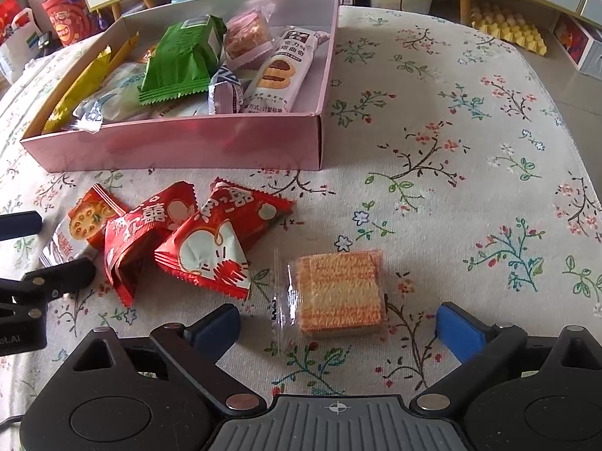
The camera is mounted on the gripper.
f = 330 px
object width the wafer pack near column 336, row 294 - 37 mm
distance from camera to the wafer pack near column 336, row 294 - 137 mm
